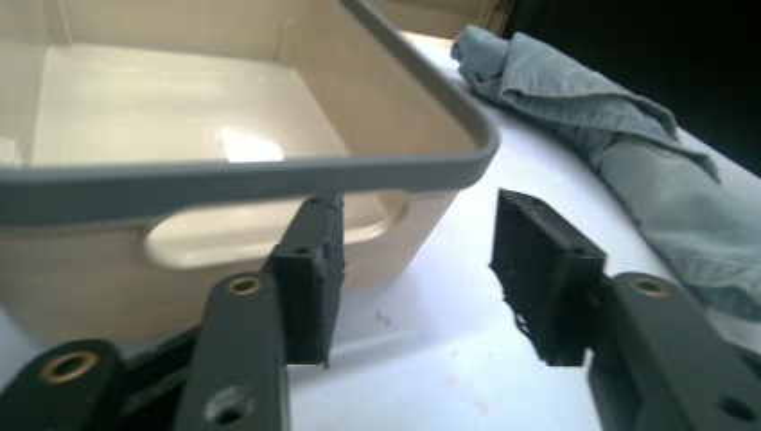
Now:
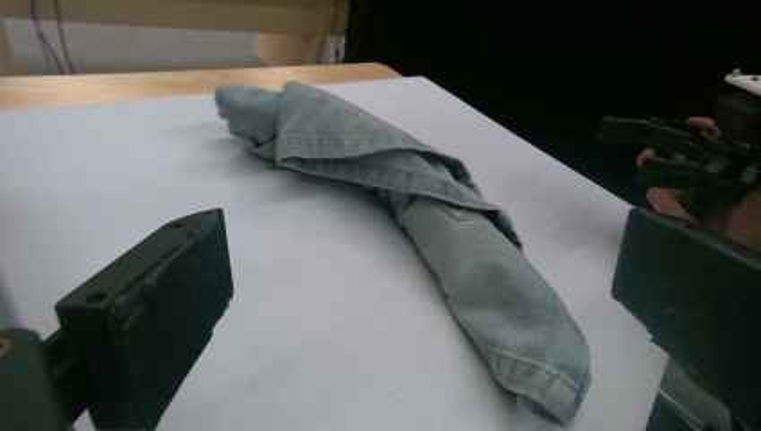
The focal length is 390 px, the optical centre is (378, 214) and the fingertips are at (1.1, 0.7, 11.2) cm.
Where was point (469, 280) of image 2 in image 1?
[669, 206]
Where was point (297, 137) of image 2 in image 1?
[522, 74]
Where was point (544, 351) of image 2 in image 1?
[755, 259]
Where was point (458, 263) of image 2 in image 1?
[661, 191]
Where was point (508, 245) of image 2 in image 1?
[714, 182]
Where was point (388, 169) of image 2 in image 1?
[598, 112]
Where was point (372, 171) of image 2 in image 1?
[581, 113]
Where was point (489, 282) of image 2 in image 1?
[691, 209]
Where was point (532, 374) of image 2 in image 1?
[740, 272]
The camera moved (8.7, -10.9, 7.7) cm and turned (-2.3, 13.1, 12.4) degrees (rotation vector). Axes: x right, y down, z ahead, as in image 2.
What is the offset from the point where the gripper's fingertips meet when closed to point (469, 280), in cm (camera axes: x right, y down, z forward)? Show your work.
In image 1: (669, 206)
Lens distortion: small
With the camera's turn undone = (669, 206) rotated by (2.3, -13.1, -12.4) degrees = (541, 146)
Shift in y = 146 - 280 = -134 px
Pixels from centre = 146 - 214 = -68 px
Depth = (focal length * move down - pixels from centre * move ahead) / shift = (390 * (-10.9) - (-68) * 7.7) / (-134) = (-4251 - (-523.6)) / (-134) = -3727.4 / (-134) = 27.8 cm
Right of the camera = (x - centre x) * depth / focal length = (469 - 378) * 27.8 / 390 = 6.5 cm
Down from the camera = (y - centre y) * depth / focal length = (280 - 214) * 27.8 / 390 = 4.7 cm
Offset = (right, down, depth) - fingertips = (6.5, 4.7, 27.8) - (1.1, 0.7, 11.2) = (5.4, 4.0, 16.6) cm
Would closing now pinch that exact spot? no
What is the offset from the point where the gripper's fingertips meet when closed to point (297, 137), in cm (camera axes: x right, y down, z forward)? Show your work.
In image 1: (522, 74)
Lens distortion: small
With the camera's turn undone = (522, 74) rotated by (2.3, -13.1, -12.4) degrees = (396, 46)
Shift in x = 396 - 297 = 99 px
Pixels from centre = 396 - 378 = 18 px
Depth = (focal length * move right - pixels from centre * move ahead) / shift = (390 * 8.7 - 18 * 7.7) / 99 = (3393 - 138.6) / 99 = 3254.4 / 99 = 32.9 cm
Right of the camera = (x - centre x) * depth / focal length = (297 - 378) * 32.9 / 390 = -6.8 cm
Down from the camera = (y - centre y) * depth / focal length = (137 - 214) * 32.9 / 390 = -6.5 cm
Offset = (right, down, depth) - fingertips = (-6.8, -6.5, 32.9) - (1.1, 0.7, 11.2) = (-7.9, -7.2, 21.7) cm
Would closing now pinch that exact spot? no
